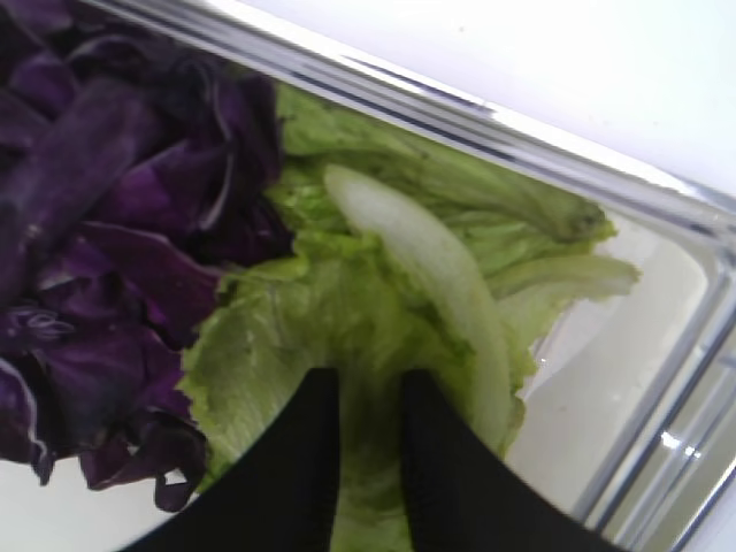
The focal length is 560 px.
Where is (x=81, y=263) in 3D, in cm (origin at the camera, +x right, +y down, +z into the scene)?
(-6.3, 0.1, 12.3)

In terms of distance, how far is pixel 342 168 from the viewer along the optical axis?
0.372 ft

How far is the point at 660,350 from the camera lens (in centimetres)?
14.4

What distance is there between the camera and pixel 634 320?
0.467 ft

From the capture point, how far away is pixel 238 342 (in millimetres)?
121

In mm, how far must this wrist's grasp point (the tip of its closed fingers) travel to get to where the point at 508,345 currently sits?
34

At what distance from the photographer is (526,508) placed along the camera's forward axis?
0.070 m

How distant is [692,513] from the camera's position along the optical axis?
0.443 feet

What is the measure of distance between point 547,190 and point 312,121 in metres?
0.048

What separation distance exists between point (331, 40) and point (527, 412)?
0.352 ft

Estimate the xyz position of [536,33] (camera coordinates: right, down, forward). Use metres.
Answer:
(0.037, -0.050, 0.126)

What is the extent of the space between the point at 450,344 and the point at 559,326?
0.043m

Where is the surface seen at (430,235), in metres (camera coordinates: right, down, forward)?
(0.012, -0.005, 0.110)

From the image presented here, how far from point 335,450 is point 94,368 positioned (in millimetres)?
75

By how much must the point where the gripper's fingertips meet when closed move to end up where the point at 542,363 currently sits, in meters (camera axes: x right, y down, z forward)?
(0.045, -0.005, 0.029)

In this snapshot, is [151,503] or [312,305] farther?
[151,503]

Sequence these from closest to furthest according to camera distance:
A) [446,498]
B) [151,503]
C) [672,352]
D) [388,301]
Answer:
[446,498] < [388,301] < [672,352] < [151,503]

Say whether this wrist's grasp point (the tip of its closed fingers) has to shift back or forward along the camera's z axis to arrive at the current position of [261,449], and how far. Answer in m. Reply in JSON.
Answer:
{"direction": "back", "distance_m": 0.034}

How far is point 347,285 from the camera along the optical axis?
114 millimetres

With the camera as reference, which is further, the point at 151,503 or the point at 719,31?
the point at 151,503

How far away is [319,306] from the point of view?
4.51 inches

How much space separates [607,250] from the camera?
0.447 ft

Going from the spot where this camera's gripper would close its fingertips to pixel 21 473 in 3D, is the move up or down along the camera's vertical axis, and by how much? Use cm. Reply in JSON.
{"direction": "down", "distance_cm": 3.5}

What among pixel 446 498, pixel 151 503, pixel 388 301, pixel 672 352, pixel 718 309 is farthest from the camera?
pixel 151 503

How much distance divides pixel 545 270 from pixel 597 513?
8.0 centimetres

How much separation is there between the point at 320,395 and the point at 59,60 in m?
0.080

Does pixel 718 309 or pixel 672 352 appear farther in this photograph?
pixel 672 352
